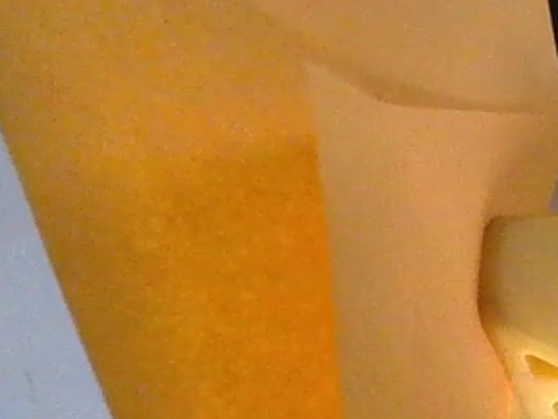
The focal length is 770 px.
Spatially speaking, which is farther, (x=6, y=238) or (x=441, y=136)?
(x=6, y=238)

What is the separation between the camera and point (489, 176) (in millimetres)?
100

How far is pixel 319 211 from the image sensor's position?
5.2cm

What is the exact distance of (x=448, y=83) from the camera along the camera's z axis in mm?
89

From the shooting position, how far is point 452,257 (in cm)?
8.2

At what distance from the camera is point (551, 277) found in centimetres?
9.8

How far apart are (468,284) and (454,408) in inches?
0.78

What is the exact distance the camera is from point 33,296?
9.26 inches

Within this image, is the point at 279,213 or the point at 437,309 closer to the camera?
the point at 279,213

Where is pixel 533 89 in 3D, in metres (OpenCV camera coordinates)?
(0.040, -0.019, 0.117)

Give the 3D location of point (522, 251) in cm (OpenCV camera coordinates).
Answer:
(3.2, 0.5, 9.9)

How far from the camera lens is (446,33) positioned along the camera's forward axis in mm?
90

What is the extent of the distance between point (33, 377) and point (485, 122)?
177mm

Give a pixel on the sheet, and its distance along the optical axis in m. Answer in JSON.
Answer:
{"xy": [279, 224], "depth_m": 0.051}

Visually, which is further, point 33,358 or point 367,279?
point 33,358

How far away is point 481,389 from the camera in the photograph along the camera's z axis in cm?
8.6
